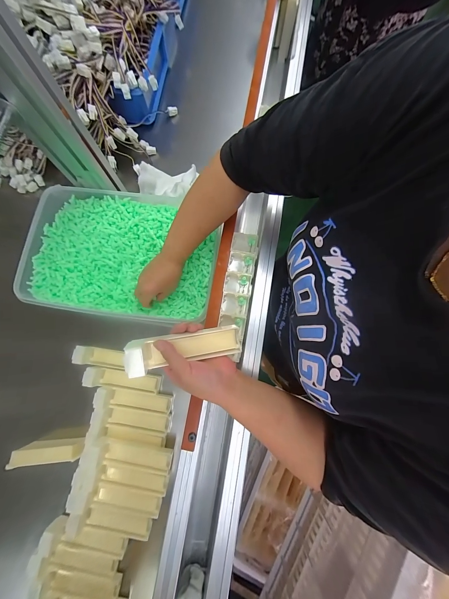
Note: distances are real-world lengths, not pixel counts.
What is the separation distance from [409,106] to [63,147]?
45.9 centimetres

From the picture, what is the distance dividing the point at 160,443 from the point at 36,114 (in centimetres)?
56.6

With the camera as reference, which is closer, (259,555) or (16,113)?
(16,113)

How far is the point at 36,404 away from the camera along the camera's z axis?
5.641 feet

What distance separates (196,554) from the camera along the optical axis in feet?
1.377

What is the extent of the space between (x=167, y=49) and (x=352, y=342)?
866 millimetres

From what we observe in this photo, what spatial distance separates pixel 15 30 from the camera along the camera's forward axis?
0.249 metres

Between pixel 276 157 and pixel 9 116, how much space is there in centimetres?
37.7

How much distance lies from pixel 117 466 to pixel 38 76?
23.45 inches

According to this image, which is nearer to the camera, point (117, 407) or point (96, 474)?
point (96, 474)

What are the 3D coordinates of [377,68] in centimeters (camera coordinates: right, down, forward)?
(11.5, -17.3, 17.3)

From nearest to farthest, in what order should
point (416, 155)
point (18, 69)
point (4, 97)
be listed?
point (416, 155), point (18, 69), point (4, 97)

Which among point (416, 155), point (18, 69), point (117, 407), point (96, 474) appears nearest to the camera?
point (416, 155)

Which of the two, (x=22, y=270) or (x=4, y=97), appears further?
(x=22, y=270)

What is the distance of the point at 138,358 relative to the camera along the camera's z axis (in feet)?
0.840

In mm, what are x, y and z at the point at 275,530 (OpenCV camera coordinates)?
(169, 757, 755)

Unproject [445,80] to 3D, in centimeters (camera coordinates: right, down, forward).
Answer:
(14.0, -13.9, 14.5)

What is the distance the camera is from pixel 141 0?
54.2 centimetres

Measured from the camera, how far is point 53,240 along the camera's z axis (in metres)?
0.462

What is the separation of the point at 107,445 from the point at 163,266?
13.60 inches

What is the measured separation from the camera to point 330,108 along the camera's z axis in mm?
200

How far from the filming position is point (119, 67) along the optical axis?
489 mm

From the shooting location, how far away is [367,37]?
2.070ft
